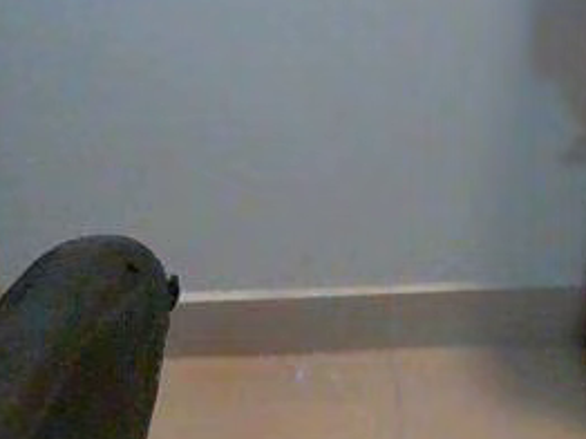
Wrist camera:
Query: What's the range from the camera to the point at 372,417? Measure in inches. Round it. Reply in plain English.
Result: From the lens, the point at 372,417 is about 40 inches away.
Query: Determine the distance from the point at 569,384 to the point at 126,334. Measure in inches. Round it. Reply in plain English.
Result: The actual distance between the point at 569,384 and the point at 126,334 is close to 39 inches.
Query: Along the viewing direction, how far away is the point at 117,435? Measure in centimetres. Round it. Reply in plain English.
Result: The distance between the lens and the point at 117,435 is 9 centimetres.
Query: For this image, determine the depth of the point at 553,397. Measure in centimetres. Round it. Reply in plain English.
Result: The point at 553,397 appears at a camera distance of 100 centimetres.
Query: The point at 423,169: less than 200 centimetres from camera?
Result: yes
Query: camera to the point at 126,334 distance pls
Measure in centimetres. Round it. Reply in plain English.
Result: Looking through the camera, the point at 126,334 is about 9 centimetres away.
